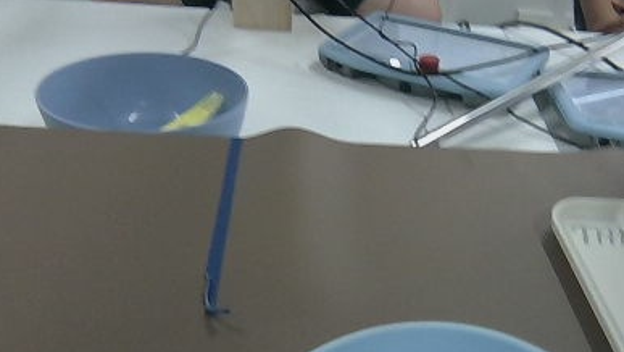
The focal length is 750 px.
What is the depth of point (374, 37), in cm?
110.5
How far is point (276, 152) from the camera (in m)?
0.616
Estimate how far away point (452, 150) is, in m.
0.653
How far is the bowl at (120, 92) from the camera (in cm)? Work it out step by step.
True span ≈ 19.5 cm
Opposite edges: (38, 88), (247, 97)
Span in pixels = √((247 − 38)² + (97 − 88)²) = 209 px
Distance = focal length × true span / span in pixels = 750 × 19.5 / 209 = 70.0 cm
